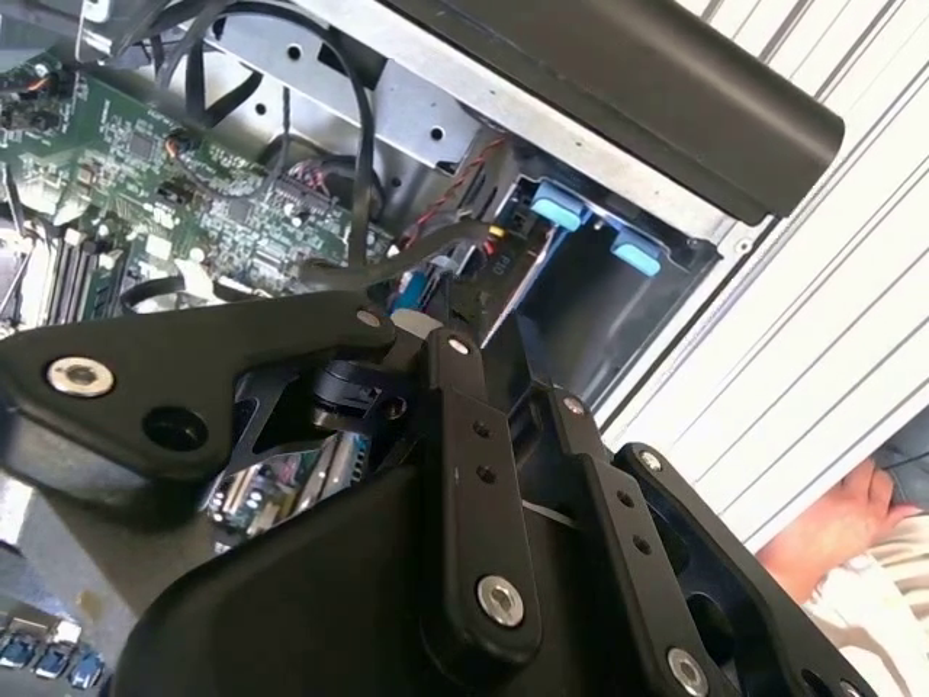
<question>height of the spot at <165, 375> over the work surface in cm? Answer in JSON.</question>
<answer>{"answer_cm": 27.1}</answer>
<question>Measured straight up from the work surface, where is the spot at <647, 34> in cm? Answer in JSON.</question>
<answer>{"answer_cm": 16.5}</answer>
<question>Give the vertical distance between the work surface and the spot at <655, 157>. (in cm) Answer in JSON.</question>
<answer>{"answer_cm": 16.6}</answer>
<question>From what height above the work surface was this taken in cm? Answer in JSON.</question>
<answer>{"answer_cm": 33.4}</answer>
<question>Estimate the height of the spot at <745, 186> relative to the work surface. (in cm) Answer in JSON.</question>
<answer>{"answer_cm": 16.9}</answer>
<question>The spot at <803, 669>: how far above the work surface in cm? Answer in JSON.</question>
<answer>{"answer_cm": 28.8}</answer>
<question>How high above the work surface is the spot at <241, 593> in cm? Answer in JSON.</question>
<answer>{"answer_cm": 29.5}</answer>
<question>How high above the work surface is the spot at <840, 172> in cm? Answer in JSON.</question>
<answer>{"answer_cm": 0.0}</answer>
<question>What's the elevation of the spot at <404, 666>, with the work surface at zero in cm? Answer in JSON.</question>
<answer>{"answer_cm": 29.7}</answer>
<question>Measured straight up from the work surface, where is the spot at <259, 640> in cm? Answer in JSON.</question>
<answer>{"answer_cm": 29.9}</answer>
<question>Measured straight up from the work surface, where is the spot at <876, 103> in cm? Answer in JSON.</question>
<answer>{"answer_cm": 0.0}</answer>
